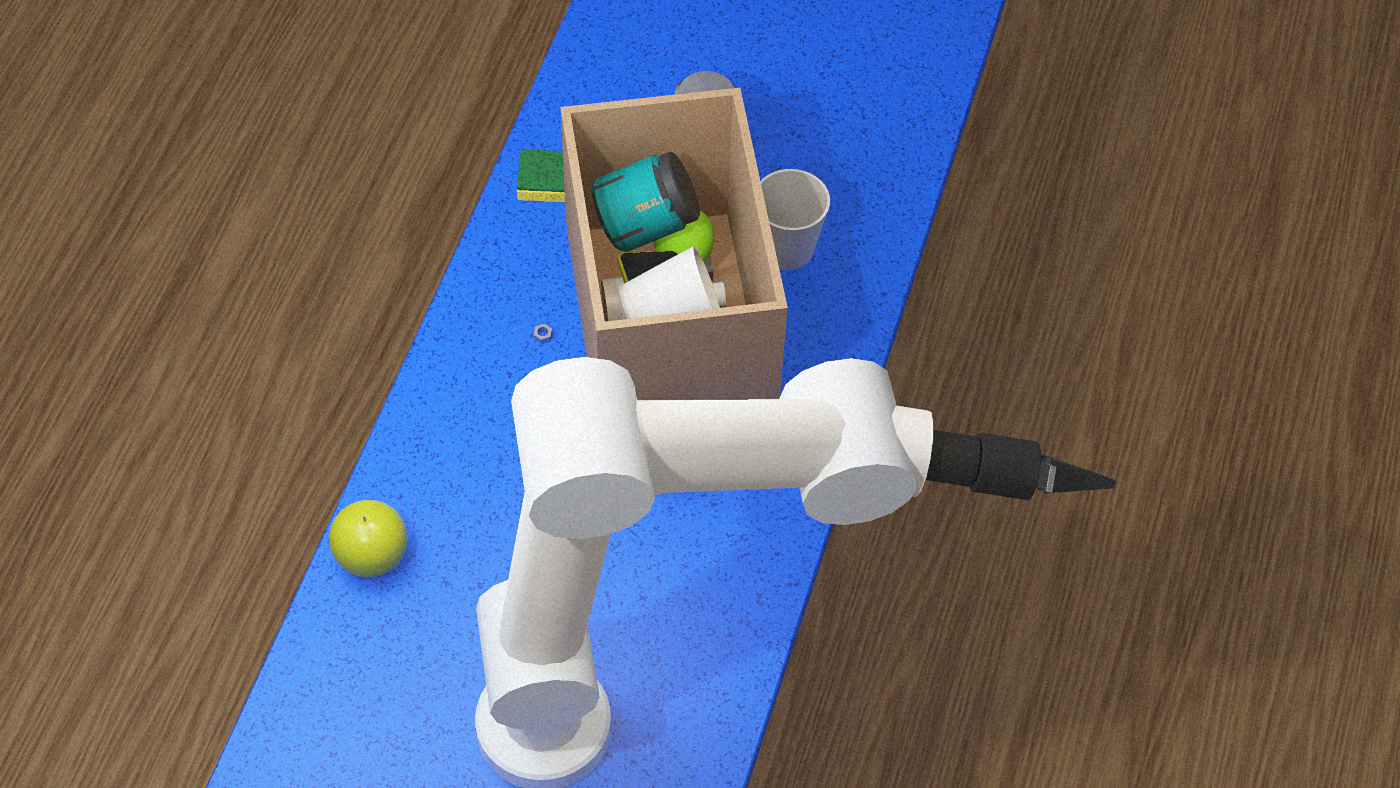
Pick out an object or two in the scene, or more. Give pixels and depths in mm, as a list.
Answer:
- jar [645, 201]: 2572 mm
- nut [540, 330]: 2670 mm

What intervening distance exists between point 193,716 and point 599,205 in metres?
1.044

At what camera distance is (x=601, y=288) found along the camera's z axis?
2668 mm

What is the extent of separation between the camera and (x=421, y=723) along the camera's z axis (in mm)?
2408

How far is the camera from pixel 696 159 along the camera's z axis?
2.669 meters

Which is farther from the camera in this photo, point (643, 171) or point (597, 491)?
point (643, 171)

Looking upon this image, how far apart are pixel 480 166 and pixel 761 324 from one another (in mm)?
1340

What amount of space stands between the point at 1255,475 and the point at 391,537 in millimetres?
1483

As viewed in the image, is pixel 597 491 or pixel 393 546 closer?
pixel 597 491

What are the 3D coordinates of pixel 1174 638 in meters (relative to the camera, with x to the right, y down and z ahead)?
(0.661, 0.341, 3.263)

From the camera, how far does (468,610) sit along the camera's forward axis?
2.479 metres

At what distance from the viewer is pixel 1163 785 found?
3.143 m

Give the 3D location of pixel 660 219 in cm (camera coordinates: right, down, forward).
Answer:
(-4.4, -19.2, 258.0)

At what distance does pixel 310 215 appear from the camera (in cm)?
363.3

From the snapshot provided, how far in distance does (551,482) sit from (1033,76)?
2.117 m

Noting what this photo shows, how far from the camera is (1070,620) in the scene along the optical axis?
10.745 ft

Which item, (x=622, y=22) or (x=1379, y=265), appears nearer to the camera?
(x=622, y=22)

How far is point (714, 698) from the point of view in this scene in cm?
242.9
